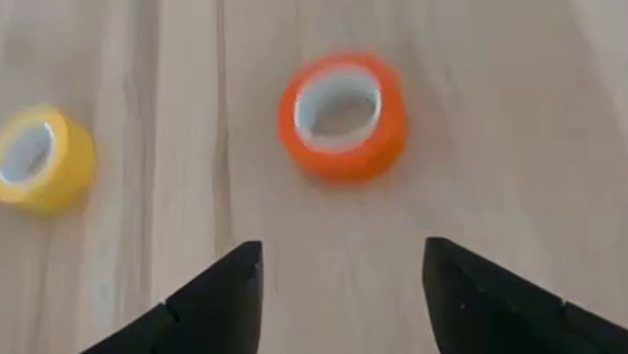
Compute the depth of the orange tape roll at (341,118) in camera coordinates.

It's roughly 24.8 centimeters from the lens.

What's the depth of the yellow roll at (39,159) in this frame?

I'd say 29.0 centimeters.

Can you tell if pixel (366,226) is more than 10 centimeters away from the camera?

yes

I'd like the distance from the camera to pixel (198,201).

Approximately 26.9 centimeters.

So how far away from us is pixel (554,30) in this picture?

24.6 centimeters or so.

Give the depth of pixel (210,44) relative to the camera.

Approximately 30.8 centimeters.

What's the z-distance of pixel (418,42) from the camera?

It's 26.5 centimeters away.

From the camera, how far is pixel (290,51)?

I'd estimate 28.8 centimeters.

